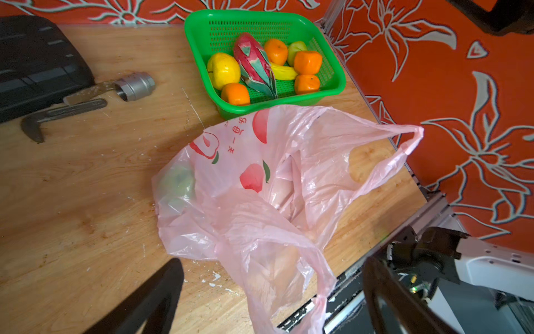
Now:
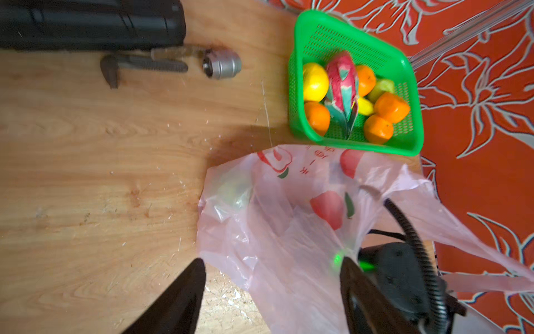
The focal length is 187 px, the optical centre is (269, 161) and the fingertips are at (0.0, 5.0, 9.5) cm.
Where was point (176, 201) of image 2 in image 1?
[129, 215]
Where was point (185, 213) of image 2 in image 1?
[142, 222]
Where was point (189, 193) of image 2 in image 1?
[141, 204]
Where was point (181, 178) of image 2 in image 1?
[128, 194]
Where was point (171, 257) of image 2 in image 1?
[139, 265]
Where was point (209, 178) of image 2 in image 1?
[155, 183]
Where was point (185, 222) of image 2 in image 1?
[144, 230]
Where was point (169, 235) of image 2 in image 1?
[131, 246]
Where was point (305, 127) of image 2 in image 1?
[226, 108]
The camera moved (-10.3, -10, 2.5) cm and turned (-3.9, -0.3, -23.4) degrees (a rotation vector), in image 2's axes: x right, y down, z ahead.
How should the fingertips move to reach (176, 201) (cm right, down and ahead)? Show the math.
Same point in image 1: (129, 215)
Lens distortion: small
Without the rotation = (129, 215) rotated by (3.9, 0.3, 23.4) degrees = (124, 143)
Shift in y = 143 - 201 = -58 px
Pixels from centre = 143 - 161 = -18 px
Depth = (focal length × move down - pixels from centre × move ahead) / shift = (187 × (-10) - (-18) × 2.5) / (-58) = (-1870 - (-45)) / (-58) = -1825 / (-58) = 31.5 cm
Right of the camera ≈ -15.9 cm
Down from the camera ≈ 6.3 cm
Offset = (right, down, depth) - fingertips = (-15.9, 6.3, 31.5) - (0.0, 5.0, 9.5) = (-15.9, 1.3, 22.0) cm
If I closed now, would that point be between the fingertips? no
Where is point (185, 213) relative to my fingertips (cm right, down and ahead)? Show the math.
Same point in image 1: (142, 222)
Lens distortion: small
Without the rotation = (142, 222) rotated by (3.9, 0.3, 23.4) degrees = (134, 154)
Shift in y = 154 - 213 = -59 px
Pixels from centre = 154 - 161 = -7 px
Depth = (focal length × move down - pixels from centre × move ahead) / shift = (187 × (-10) - (-7) × 2.5) / (-59) = (-1870 - (-17.5)) / (-59) = -1852.5 / (-59) = 31.4 cm
Right of the camera ≈ -14.2 cm
Down from the camera ≈ 8.1 cm
Offset = (right, down, depth) - fingertips = (-14.2, 8.1, 31.4) - (0.0, 5.0, 9.5) = (-14.2, 3.1, 21.9) cm
If I closed now, would that point be between the fingertips? no
